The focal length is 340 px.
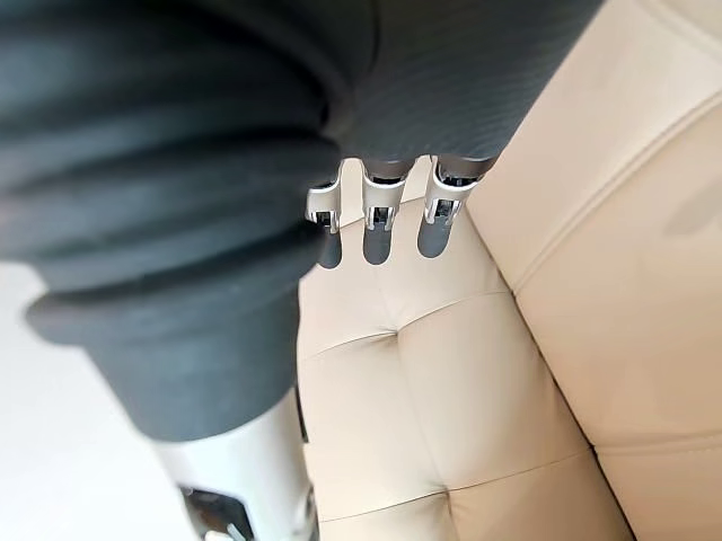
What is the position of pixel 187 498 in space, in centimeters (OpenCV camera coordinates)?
(-3.3, 4.3, 6.8)

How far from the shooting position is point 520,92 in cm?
7.2

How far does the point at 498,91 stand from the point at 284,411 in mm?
78

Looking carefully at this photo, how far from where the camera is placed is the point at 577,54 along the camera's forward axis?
0.915 ft

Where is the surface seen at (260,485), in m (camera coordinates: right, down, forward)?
(-0.018, 0.039, 0.066)

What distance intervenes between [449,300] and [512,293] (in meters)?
0.084

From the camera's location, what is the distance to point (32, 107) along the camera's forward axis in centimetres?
3.2

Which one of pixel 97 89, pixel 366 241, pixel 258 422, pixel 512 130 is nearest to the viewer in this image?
pixel 97 89

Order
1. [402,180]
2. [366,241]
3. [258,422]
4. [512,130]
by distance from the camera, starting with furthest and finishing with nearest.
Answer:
[366,241], [402,180], [512,130], [258,422]

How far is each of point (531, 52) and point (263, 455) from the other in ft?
0.295

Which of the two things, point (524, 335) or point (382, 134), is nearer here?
point (382, 134)

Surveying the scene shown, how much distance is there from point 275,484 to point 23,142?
67 mm

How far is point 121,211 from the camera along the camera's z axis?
0.133 feet

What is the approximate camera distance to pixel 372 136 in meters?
0.077

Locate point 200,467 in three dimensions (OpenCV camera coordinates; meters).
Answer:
(-0.028, 0.034, 0.062)

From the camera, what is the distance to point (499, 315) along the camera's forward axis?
0.464 metres

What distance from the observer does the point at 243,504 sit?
67 millimetres

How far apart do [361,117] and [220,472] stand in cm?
7.4

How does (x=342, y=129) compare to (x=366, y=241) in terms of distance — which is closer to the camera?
(x=342, y=129)

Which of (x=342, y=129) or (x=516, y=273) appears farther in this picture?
(x=516, y=273)

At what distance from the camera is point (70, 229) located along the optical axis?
4.0 centimetres

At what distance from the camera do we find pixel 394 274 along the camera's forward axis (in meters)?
0.541

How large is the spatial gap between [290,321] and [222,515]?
4.1 cm
